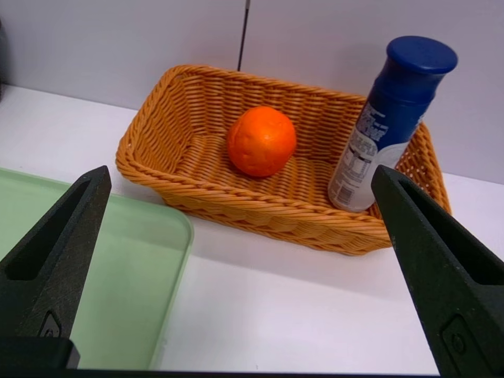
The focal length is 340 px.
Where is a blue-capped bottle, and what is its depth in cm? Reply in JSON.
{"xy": [421, 61], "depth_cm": 24.1}
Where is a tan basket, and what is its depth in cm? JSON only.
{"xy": [171, 153], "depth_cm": 39.4}
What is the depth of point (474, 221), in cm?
39.3
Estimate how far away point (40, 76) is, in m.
0.485
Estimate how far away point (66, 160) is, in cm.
41.2
